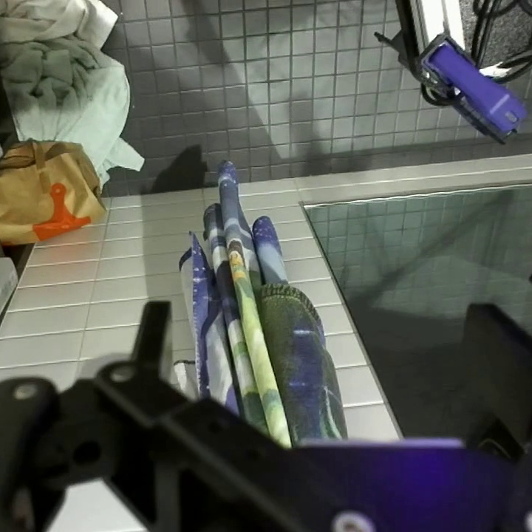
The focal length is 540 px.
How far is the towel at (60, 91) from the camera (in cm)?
114.8
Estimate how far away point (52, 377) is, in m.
0.853
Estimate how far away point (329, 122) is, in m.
1.340
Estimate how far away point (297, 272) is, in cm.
106.3
